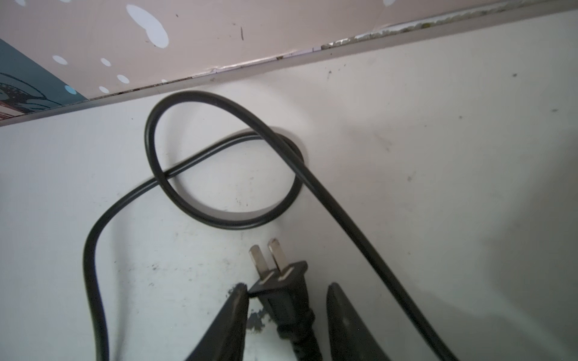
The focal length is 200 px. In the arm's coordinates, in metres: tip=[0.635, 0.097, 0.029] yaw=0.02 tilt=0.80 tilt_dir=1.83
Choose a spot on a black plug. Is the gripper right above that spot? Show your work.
Black plug: pixel (281, 300)
Where the gripper would land: (288, 293)
Gap right in the image ≈ -0.001 m
Gap up in the image ≈ -0.001 m
Image right, in the arm's axes = (cos(yaw), sin(yaw)) = (cos(0.02), sin(0.02)) = (1.000, 0.020)
Image up, in the arm's axes = (-sin(yaw), cos(yaw)) = (-0.020, 1.000)
Move = gap right · image right + gap up · image up = -0.001 · (1.000, 0.020) + (-0.001) · (-0.020, 1.000) = (-0.001, -0.001) m
Goal = tip + move = (0.635, 0.097) + (-0.001, -0.001) = (0.634, 0.096) m
Length of the move = √((-0.001)² + (-0.001)²) = 0.001 m
Lined up (within 0.02 m)? 0.001 < 0.02, so yes
